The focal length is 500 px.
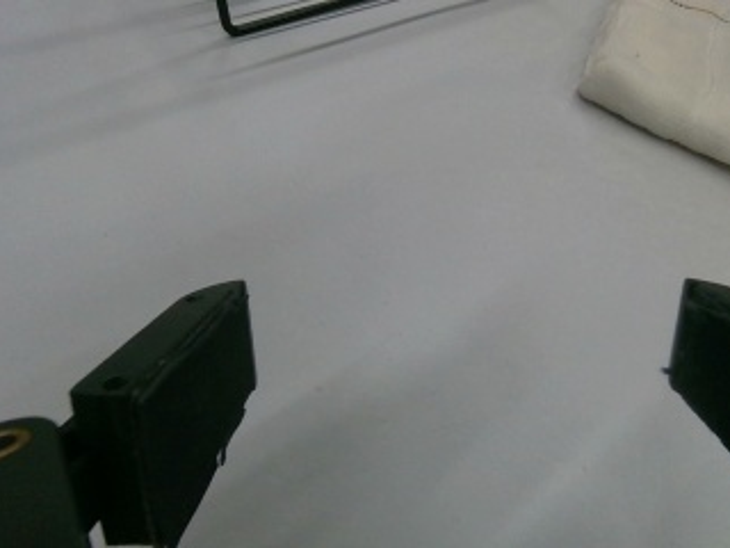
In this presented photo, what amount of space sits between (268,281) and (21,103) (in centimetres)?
12.3

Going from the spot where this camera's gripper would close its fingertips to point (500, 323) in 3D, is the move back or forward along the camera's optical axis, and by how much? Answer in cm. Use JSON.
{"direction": "forward", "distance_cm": 3.6}

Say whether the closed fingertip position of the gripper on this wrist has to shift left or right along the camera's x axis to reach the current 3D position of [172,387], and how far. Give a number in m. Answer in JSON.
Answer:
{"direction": "left", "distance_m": 0.045}

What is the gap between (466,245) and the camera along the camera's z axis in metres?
0.165

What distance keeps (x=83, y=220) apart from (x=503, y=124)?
15.9 centimetres

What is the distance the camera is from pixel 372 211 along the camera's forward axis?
0.172m

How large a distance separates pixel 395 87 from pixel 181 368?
6.90 inches

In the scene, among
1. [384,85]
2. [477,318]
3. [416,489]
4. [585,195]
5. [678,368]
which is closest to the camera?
[678,368]

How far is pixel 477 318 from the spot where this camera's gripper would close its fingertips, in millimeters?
40

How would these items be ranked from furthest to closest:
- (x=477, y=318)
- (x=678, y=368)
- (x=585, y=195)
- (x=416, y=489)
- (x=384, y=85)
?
(x=384, y=85)
(x=585, y=195)
(x=477, y=318)
(x=416, y=489)
(x=678, y=368)

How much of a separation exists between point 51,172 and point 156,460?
0.479ft

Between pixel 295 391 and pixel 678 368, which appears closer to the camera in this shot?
pixel 678 368

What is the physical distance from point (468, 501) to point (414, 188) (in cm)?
10.6

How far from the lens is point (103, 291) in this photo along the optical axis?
0.149 metres

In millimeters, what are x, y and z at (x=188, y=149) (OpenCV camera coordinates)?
(-63, -45, 184)

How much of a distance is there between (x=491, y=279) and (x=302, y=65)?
5.13 inches

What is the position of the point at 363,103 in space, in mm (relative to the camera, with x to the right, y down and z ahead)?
(0, -70, 206)

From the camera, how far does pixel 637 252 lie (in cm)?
16.7

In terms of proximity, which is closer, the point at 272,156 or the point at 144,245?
the point at 144,245

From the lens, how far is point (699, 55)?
0.214 metres

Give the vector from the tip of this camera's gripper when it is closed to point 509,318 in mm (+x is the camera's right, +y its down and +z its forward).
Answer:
(25, 6, 37)

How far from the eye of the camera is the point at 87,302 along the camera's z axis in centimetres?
14.6

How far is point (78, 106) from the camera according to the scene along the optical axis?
0.194 metres

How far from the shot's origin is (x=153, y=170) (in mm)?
177

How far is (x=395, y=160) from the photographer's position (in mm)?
187

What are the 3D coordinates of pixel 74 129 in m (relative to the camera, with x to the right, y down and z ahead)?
(-0.104, -0.052, 0.187)

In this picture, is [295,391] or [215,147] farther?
[215,147]
